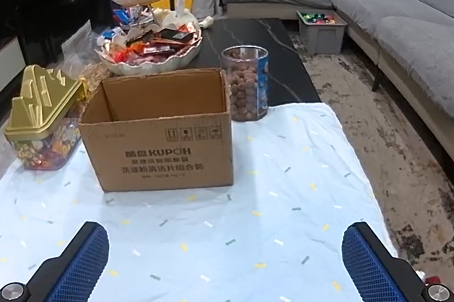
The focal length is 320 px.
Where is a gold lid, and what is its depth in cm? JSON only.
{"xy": [44, 115], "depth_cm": 55.8}
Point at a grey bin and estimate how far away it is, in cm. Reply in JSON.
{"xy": [320, 32], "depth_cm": 182.7}
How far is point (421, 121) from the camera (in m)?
1.304
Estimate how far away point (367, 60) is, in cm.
182.9
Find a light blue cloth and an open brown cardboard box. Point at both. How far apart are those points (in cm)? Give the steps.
Light blue cloth: at (200, 243), depth: about 45.1 cm
Open brown cardboard box: at (163, 134), depth: about 46.7 cm
Gap across the image: about 16.9 cm
Depth gap = 46.7 - 45.1 = 1.6 cm
Straight-line distance = sqrt(gap across the image^2 + depth gap^2) = sqrt(16.9^2 + 1.6^2) = 17.0 cm
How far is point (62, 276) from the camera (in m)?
0.078
